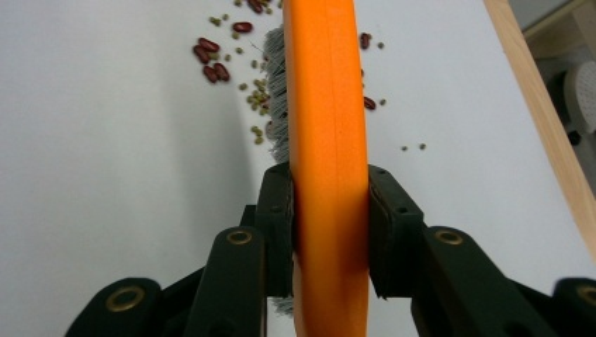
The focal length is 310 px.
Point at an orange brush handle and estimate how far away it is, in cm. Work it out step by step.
Position in the image: (325, 108)
Endpoints: (292, 169), (366, 167)
Size in pixels = √((366 - 292)² + (169 - 167)²) = 74 px
Actual size ≈ 2.1 cm
Distance from the camera = focal length · actual size / size in pixels = 310 · 2.1 / 74 = 8.8 cm
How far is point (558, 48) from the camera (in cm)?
142.3
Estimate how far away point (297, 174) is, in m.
0.086
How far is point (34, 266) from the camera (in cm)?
15.3
